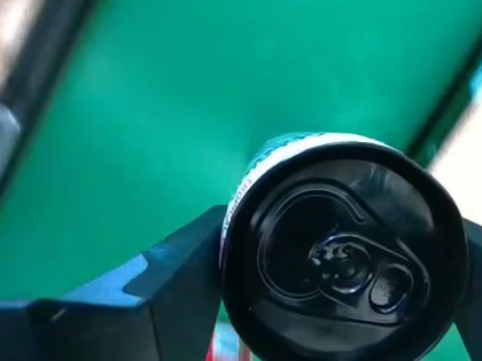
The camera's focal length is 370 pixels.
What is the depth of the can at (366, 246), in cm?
8.2
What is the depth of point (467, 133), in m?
0.212
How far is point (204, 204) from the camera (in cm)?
25.1
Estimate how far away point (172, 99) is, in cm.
23.5
